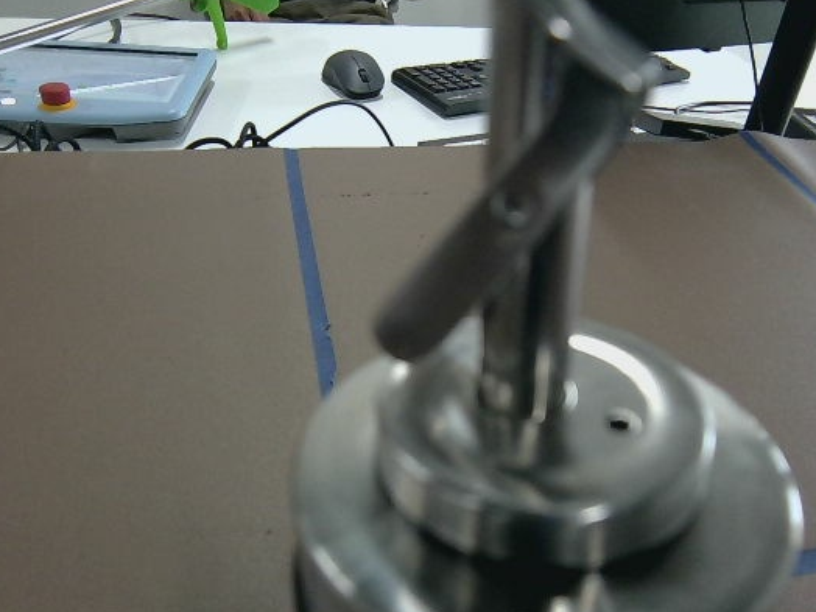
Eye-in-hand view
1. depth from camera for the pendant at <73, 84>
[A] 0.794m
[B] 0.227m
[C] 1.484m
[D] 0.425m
A
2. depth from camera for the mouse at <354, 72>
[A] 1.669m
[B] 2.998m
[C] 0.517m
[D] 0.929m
D
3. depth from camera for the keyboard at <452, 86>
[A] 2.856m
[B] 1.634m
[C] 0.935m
C
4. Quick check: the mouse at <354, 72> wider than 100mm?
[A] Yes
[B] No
B
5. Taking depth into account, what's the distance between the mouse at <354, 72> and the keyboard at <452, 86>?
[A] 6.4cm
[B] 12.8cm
B
